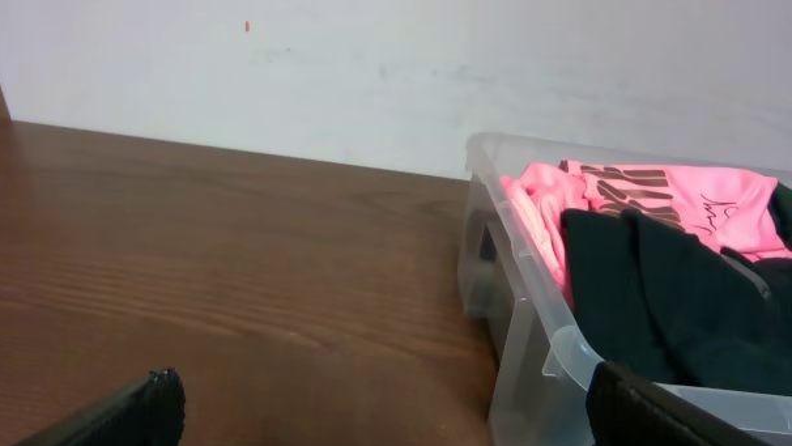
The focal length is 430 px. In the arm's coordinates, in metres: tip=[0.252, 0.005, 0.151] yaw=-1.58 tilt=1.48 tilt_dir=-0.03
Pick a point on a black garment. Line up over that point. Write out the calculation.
Black garment: pixel (680, 319)
Where the gripper would land: below the picture
Offset right in the picture: about 0.163 m
Offset up in the picture: about 0.096 m
Picture right, in the arm's axes = (cos(yaw), sin(yaw)) = (cos(-1.58), sin(-1.58)) = (-0.009, -1.000)
Picture up, in the arm's axes = (-sin(yaw), cos(yaw)) = (1.000, -0.009)
Move = offset right * picture right + offset up * picture up = 0.163 * (-0.009, -1.000) + 0.096 * (1.000, -0.009) = (0.095, -0.164) m
New position = tip + move = (0.252, 0.005) + (0.095, -0.164) = (0.347, -0.159) m
Distance to move = sqrt(0.095^2 + (-0.164)^2) = 0.190 m
Lined up before moving (within 0.02 m)? 0.190 >= 0.02, so no
